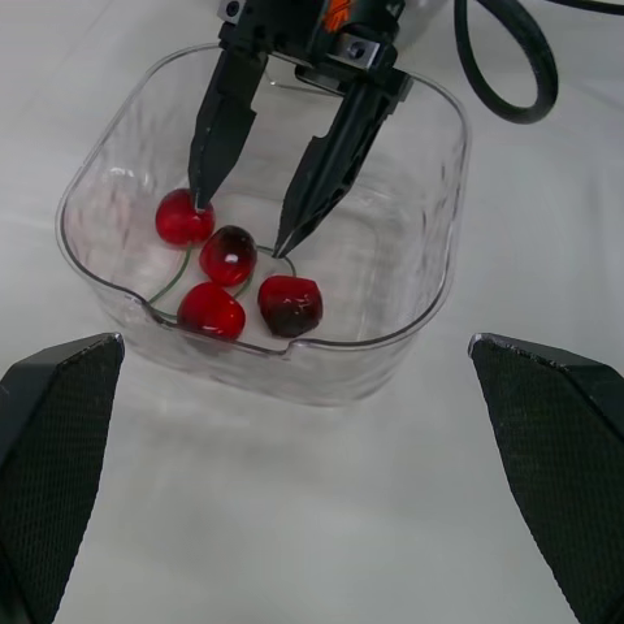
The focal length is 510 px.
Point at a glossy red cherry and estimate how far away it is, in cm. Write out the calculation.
Location: (228, 254)
Edge pixels: (209, 277), (250, 236)
Span in the image = sqrt((250 - 209)^2 + (277 - 236)^2) = 58 px
True span: about 2.8 cm
Depth = focal length * true span / span in the image = 510 * 2.8 / 58 = 24.6 cm
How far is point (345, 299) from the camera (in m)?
0.263
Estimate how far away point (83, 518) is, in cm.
7.9
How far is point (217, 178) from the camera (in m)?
0.239
